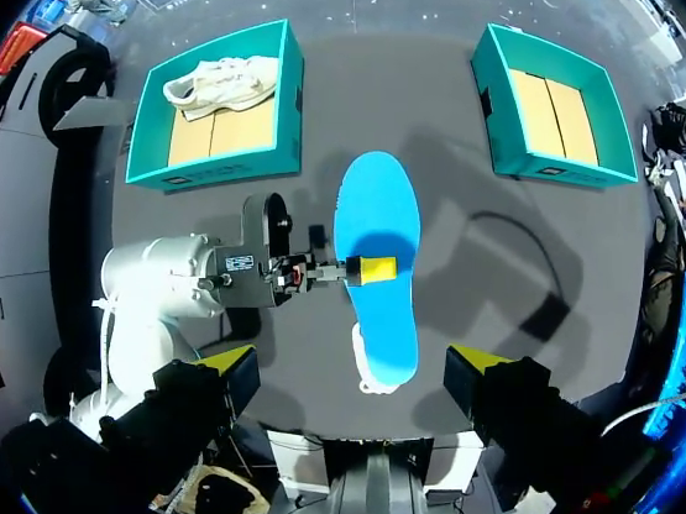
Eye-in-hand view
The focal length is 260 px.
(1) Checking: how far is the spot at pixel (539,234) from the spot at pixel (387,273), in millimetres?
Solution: ~431mm
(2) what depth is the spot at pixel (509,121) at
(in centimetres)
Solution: ~34.8cm
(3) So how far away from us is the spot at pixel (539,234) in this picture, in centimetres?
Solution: ~44.8cm
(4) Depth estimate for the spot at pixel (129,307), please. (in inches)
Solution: ~9.0in
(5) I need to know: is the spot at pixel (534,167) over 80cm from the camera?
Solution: No
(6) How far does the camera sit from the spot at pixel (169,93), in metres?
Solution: ~0.404m
